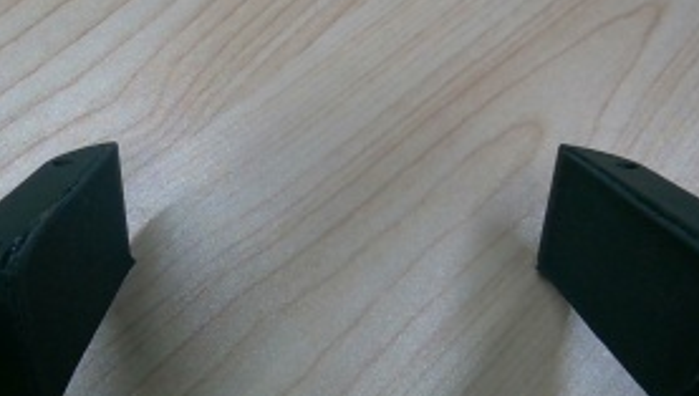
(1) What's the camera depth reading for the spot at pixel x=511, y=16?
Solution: 0.134 m
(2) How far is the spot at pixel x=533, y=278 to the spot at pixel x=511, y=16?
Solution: 0.064 m
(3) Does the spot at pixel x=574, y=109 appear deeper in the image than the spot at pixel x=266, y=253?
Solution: yes
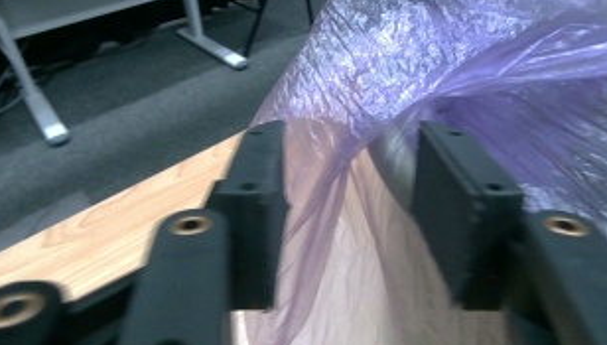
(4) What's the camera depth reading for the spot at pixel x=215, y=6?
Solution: 2.180 m
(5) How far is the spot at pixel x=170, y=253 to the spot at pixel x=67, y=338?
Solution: 0.018 m
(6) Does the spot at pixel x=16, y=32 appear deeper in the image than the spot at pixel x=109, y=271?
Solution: yes
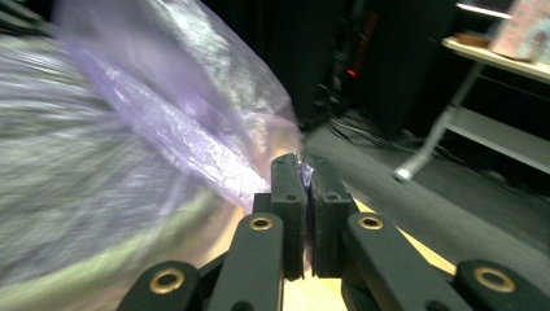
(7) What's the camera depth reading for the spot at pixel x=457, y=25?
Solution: 1.317 m
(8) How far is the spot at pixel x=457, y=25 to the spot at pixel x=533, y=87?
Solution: 0.554 m
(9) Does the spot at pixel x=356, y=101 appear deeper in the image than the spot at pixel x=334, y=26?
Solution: yes
